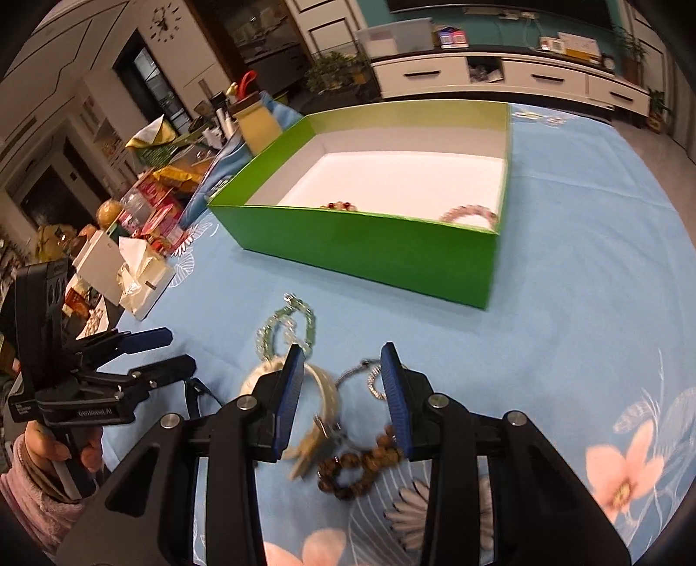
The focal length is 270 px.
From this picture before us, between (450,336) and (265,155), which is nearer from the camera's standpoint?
(450,336)

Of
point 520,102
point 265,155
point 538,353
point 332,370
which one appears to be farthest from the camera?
point 520,102

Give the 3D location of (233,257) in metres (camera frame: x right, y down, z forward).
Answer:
(-0.133, -0.031, 0.304)

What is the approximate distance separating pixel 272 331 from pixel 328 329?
51 millimetres

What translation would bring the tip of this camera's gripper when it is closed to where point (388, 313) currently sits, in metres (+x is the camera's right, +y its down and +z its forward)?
(0.031, -0.015, 0.061)

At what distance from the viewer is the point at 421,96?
4.595 ft

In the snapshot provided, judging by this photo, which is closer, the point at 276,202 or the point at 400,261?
the point at 400,261

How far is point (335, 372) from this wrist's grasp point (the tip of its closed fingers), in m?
0.055

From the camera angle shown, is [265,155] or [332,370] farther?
[265,155]

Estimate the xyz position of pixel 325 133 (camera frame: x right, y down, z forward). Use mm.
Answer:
(-27, -216, 343)

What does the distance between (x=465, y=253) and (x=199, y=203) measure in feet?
1.473

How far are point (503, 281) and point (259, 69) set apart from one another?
3.387 m

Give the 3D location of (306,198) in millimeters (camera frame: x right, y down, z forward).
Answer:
(-47, -105, 320)

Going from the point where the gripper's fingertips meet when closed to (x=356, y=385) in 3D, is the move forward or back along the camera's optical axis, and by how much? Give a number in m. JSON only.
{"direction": "forward", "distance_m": 0.038}

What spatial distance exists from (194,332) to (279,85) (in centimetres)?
348.9

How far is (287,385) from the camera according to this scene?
89mm

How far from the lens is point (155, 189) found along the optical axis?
41.9cm

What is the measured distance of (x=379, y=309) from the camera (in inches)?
7.67

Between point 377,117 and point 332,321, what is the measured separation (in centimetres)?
25.2

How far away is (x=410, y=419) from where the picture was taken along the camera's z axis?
0.072 m

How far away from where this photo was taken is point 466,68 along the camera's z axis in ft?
3.586

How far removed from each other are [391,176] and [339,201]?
0.069m

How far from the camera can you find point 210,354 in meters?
0.227

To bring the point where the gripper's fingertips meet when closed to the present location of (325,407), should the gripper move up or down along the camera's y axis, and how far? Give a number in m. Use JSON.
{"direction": "down", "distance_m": 0.032}

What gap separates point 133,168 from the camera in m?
2.714

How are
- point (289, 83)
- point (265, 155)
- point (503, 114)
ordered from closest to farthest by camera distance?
point (503, 114) → point (265, 155) → point (289, 83)

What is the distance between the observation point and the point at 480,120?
8.68 inches
